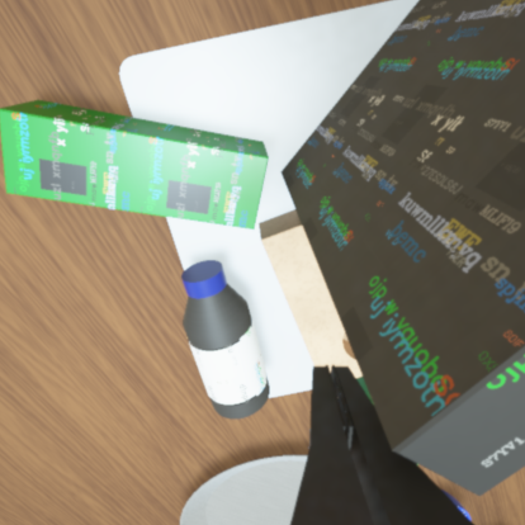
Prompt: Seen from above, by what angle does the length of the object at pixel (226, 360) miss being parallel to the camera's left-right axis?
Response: 78°

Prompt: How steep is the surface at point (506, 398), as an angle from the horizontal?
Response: 0°

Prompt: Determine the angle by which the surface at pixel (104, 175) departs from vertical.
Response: 90°

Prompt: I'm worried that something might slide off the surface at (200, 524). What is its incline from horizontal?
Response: 23°

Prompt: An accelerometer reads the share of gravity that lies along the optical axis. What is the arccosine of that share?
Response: 29°

